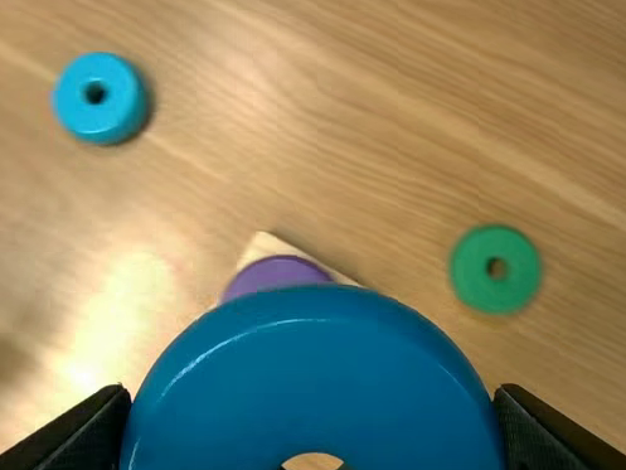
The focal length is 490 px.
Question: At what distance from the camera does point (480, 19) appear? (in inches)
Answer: 13.7 in

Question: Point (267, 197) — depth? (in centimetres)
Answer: 33.6 cm

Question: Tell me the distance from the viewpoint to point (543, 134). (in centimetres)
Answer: 33.7 cm

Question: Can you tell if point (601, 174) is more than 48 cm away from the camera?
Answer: nope

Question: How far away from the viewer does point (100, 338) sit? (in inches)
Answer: 12.9 in

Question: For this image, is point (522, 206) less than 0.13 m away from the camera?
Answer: nope

